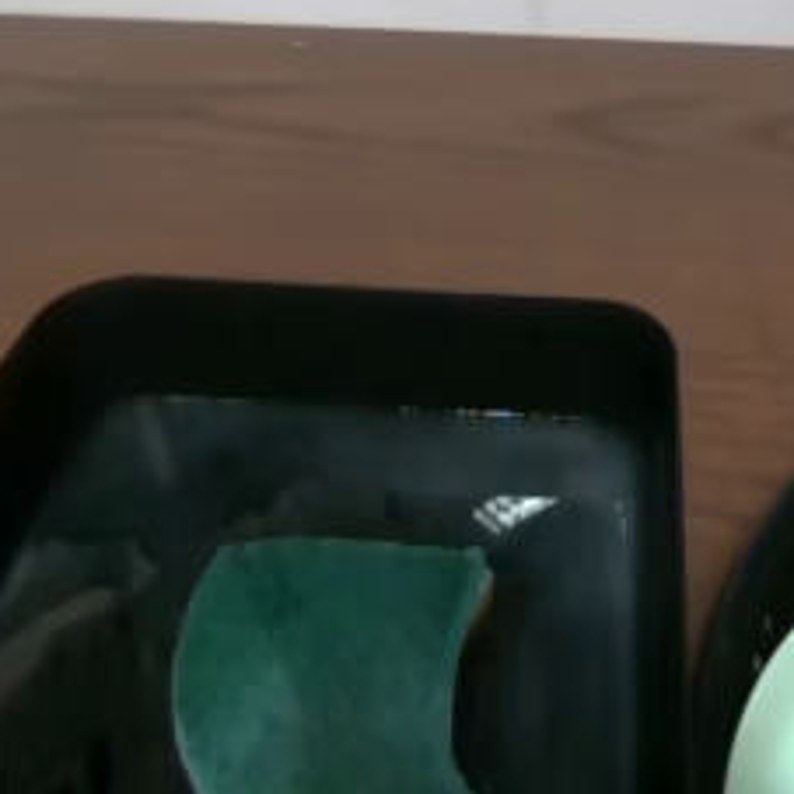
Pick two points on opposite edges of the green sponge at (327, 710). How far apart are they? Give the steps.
Physical size ≈ 6.0 cm
Edge pixels: (176, 710), (452, 710)
Size in pixels = 452 - 176 = 276 px
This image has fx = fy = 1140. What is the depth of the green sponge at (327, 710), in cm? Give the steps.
Distance = focal length × physical size / size in pixels = 1140 × 6.0 / 276 = 24.8 cm
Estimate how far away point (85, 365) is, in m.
0.35
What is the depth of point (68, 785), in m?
0.09
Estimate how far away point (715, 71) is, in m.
0.58
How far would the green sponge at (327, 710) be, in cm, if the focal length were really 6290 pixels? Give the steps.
Distance = focal length × physical size / size in pixels = 6290 × 6.0 / 276 = 136.7 cm
